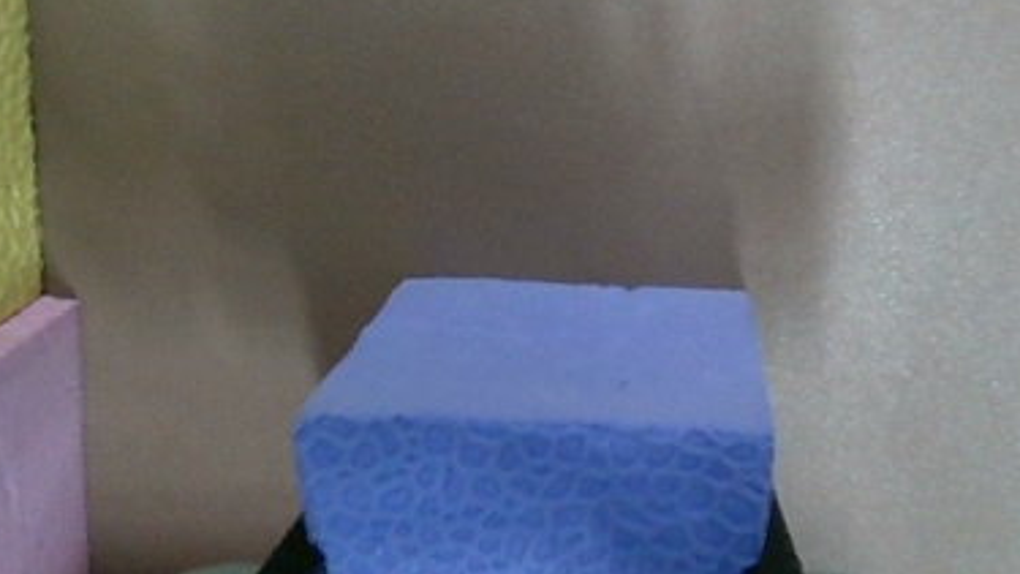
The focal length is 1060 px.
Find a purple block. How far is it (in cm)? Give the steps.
Position in the image: (534, 461)
Edges: (314, 537), (762, 537)
Size in pixels = 762 - 314 = 448 px
Real size ≈ 5.5 cm
Distance = focal length × real size / size in pixels = 1060 × 5.5 / 448 = 13.0 cm
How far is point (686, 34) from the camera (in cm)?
16.8
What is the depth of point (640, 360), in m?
0.146
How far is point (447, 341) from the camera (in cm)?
14.9
